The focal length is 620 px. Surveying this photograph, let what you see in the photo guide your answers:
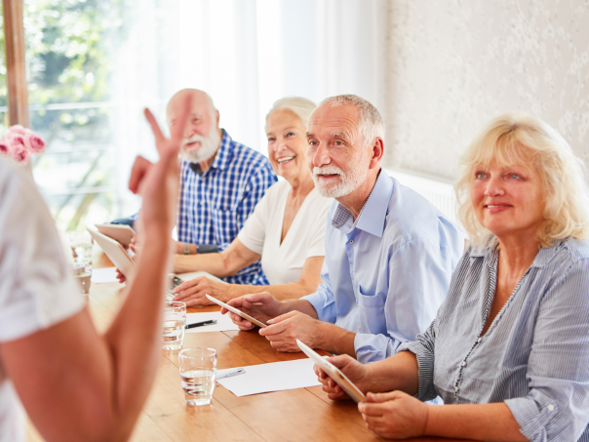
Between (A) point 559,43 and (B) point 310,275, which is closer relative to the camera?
(B) point 310,275

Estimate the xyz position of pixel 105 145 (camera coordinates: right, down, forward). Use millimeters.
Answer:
(-1406, -560, 4650)

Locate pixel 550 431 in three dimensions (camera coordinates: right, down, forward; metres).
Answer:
(0.47, 0.39, 1.14)

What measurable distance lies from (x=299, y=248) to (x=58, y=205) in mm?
2809

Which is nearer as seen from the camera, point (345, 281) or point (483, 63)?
point (345, 281)

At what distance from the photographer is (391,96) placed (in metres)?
4.61

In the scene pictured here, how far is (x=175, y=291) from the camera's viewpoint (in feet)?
7.07

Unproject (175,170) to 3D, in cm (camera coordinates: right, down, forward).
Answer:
(-12, -5, 62)

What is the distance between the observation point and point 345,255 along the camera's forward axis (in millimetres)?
1995

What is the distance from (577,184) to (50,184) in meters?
4.09

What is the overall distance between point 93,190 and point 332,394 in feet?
12.5

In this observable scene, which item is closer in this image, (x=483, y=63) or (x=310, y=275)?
(x=310, y=275)

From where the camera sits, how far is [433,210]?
6.11 ft

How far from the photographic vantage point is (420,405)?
3.77ft

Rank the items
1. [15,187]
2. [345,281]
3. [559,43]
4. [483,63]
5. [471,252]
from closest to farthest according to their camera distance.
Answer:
1. [15,187]
2. [471,252]
3. [345,281]
4. [559,43]
5. [483,63]

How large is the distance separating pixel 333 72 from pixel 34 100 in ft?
7.15

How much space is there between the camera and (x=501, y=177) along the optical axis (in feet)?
4.49

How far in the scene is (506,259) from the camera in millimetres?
1407

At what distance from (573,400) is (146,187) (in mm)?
929

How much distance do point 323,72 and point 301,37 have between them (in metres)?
0.31

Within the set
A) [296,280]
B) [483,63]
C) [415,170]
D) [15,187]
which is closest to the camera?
[15,187]

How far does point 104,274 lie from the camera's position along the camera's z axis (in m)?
2.64

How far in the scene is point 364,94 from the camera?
15.1ft
